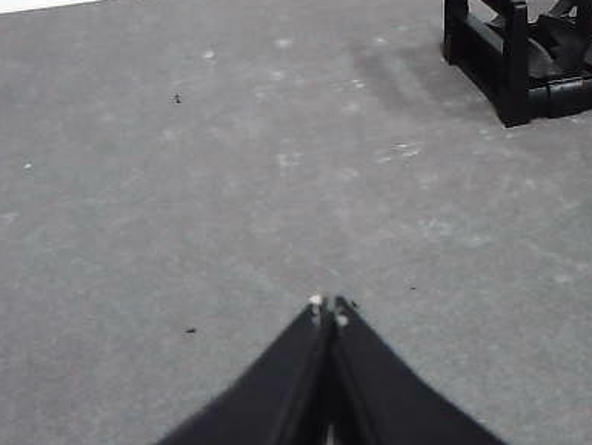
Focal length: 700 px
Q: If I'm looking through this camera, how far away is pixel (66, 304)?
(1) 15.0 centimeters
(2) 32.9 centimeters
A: 2
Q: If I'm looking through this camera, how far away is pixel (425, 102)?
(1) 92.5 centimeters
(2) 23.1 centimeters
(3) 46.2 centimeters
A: 3
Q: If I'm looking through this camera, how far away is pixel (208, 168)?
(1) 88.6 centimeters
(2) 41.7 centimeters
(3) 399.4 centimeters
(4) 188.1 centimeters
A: 2
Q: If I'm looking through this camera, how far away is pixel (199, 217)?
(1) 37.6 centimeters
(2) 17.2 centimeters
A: 1
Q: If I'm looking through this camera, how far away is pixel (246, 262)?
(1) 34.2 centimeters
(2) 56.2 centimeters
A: 1
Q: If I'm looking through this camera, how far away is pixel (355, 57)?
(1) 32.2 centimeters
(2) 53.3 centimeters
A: 2
